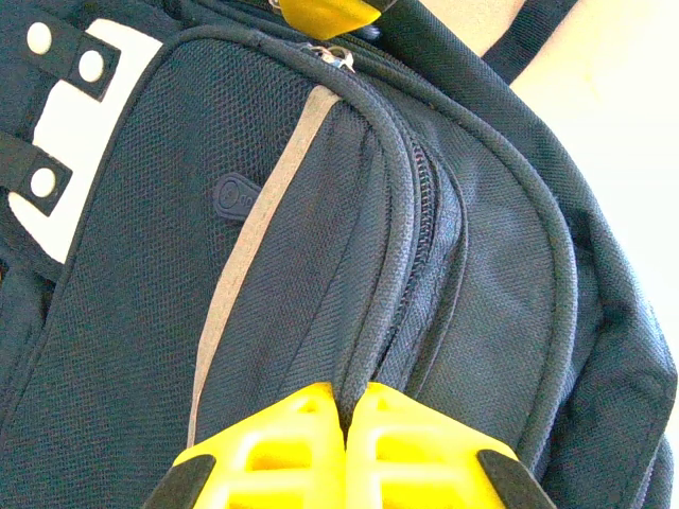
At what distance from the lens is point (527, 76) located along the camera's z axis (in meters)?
0.24

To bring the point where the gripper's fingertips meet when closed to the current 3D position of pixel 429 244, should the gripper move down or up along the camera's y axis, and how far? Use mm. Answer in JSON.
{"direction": "up", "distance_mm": 37}

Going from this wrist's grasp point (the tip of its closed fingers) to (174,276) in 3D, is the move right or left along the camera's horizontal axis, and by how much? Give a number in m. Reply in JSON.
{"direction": "left", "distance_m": 0.058}

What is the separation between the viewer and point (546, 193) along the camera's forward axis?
4.56 inches

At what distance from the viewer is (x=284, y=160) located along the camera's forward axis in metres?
0.12

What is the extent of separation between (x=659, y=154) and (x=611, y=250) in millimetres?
145

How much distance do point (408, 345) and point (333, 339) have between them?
18 millimetres

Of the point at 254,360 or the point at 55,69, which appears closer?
the point at 254,360

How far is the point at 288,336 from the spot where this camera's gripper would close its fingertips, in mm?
25

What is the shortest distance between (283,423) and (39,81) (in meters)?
0.21

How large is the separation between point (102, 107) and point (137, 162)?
54mm

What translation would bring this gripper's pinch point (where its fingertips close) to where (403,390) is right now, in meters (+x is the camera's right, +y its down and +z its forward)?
(0.014, -0.002, 0.006)

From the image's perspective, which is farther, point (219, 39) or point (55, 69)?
point (55, 69)

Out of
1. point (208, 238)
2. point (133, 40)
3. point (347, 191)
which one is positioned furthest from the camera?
point (133, 40)

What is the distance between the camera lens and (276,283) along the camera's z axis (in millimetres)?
114

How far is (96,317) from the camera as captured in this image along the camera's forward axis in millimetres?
160

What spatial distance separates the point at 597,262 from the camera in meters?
0.13

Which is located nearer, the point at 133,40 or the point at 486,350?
the point at 486,350

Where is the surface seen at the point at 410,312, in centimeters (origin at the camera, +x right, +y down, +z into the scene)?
(1.6, 1.4, 9.7)

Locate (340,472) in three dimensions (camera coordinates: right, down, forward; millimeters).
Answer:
(0, 32, 61)

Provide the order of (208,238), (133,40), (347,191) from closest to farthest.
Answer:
(347,191)
(208,238)
(133,40)

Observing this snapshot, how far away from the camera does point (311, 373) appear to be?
3.87 inches

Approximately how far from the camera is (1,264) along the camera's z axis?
19.6cm

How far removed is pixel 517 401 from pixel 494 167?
65 mm

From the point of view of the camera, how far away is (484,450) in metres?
0.06

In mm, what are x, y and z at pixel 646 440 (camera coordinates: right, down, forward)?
(86, 52, 115)

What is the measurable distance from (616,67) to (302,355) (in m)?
0.25
